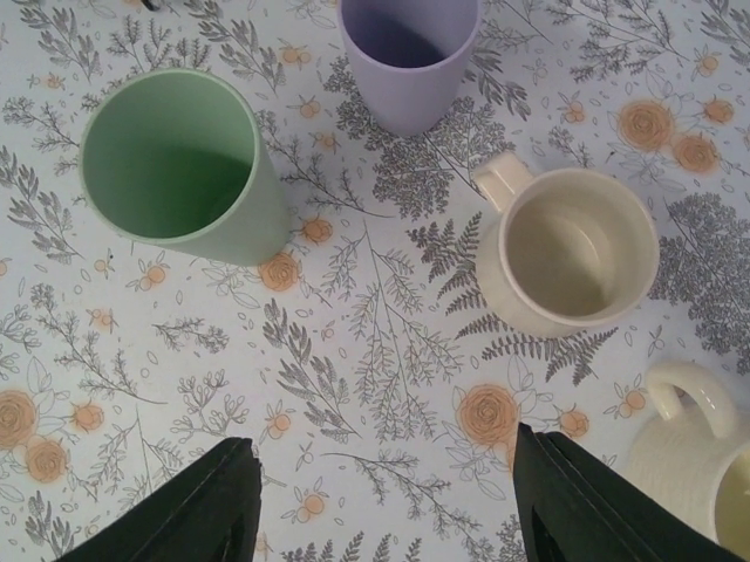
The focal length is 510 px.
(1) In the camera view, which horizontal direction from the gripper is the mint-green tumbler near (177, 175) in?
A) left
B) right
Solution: A
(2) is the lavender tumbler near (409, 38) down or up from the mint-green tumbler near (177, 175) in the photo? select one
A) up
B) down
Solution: A
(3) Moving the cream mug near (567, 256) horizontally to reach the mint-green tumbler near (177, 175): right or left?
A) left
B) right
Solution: A
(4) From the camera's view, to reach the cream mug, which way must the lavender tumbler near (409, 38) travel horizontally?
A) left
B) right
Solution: B
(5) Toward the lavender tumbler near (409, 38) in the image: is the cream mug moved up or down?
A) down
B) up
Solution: B
